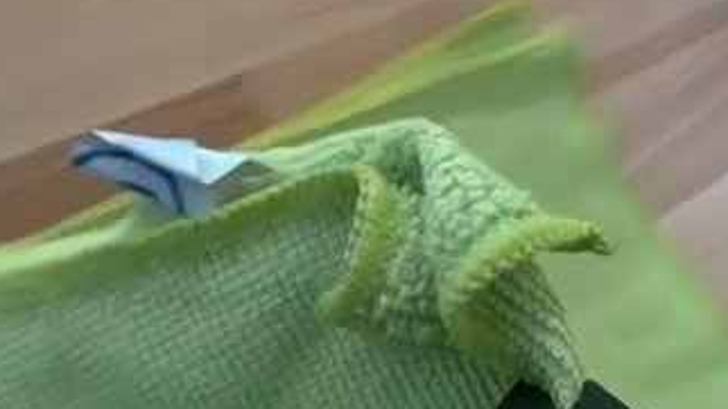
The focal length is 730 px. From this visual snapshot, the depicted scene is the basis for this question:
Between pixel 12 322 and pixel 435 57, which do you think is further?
pixel 435 57

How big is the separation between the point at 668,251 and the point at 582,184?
0.126 ft

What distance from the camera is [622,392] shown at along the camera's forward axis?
20.8 centimetres

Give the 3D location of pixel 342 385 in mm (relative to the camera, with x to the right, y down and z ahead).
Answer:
(-4, 31, 127)

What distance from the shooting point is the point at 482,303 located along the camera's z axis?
105 mm

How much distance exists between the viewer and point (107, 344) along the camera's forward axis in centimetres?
14.8

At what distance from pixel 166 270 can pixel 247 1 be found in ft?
0.275

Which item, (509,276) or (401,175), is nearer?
(509,276)

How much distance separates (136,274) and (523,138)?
0.119 m

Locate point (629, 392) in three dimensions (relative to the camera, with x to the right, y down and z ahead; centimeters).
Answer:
(8.0, 5.7, 20.8)

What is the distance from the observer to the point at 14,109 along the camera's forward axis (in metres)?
0.176

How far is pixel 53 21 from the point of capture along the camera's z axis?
182mm

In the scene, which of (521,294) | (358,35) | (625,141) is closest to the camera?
(521,294)

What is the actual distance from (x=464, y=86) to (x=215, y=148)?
0.072m

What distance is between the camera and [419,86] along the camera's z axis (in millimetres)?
210

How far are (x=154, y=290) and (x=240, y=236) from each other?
0.021 m

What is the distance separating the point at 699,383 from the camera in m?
0.218

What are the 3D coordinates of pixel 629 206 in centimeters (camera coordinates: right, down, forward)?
(8.4, 0.0, 22.4)

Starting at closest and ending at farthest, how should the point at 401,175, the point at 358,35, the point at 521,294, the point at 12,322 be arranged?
the point at 521,294 → the point at 401,175 → the point at 12,322 → the point at 358,35

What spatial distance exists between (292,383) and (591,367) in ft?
0.359

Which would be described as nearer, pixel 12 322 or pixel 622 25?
pixel 12 322

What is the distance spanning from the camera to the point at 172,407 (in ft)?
0.468

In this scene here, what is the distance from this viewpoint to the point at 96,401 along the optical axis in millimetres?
148
